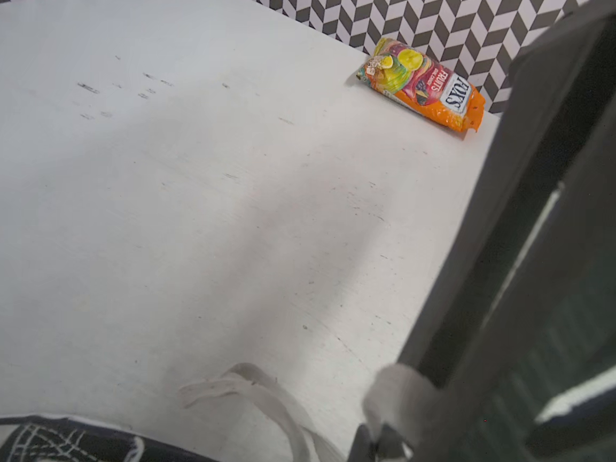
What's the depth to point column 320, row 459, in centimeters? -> 18.2 cm, roughly.
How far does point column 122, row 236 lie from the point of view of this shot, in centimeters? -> I'd say 24.4 cm.
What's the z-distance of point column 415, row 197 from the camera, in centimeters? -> Approximately 31.5 cm.
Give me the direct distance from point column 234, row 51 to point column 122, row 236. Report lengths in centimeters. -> I'd say 26.7 cm.
